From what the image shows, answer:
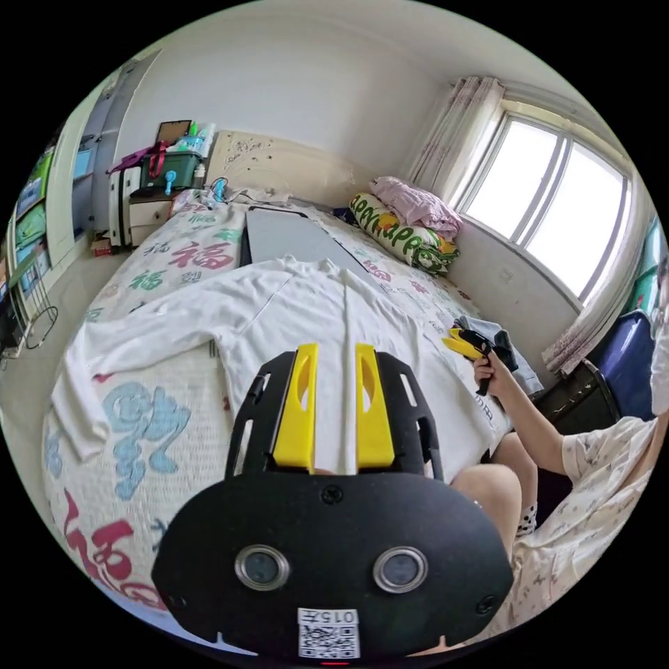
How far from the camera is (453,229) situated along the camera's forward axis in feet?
6.195

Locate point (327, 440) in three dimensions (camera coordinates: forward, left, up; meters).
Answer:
(0.396, 0.021, -0.216)

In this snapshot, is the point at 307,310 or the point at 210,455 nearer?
the point at 210,455

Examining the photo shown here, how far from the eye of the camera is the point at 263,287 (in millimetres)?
698

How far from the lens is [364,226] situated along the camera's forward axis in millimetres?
2297

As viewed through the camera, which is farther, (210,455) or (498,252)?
(498,252)

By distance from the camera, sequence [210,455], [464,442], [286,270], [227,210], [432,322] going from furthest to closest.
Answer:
[227,210]
[432,322]
[286,270]
[464,442]
[210,455]

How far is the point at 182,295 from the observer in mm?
554

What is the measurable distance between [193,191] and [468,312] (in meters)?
3.179

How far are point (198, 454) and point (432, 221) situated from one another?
8.143 ft

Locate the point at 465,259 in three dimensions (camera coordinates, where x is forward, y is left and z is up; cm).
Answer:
(203.1, -161.5, 102.2)

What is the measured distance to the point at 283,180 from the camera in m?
2.158

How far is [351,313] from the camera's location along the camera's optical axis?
75.0 centimetres

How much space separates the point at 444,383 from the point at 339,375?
1.402ft

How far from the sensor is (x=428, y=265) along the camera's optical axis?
79.37 inches

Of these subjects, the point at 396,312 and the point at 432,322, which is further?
the point at 432,322

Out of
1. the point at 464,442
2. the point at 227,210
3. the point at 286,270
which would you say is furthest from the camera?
the point at 227,210

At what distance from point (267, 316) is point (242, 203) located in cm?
201.1

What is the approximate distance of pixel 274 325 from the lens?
0.586m

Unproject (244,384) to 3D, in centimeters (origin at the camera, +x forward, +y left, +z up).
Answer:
(42.5, 21.7, -10.1)

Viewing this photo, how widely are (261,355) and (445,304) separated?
1.529m

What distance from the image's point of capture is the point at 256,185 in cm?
205.2

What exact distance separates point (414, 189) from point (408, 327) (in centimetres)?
226.8
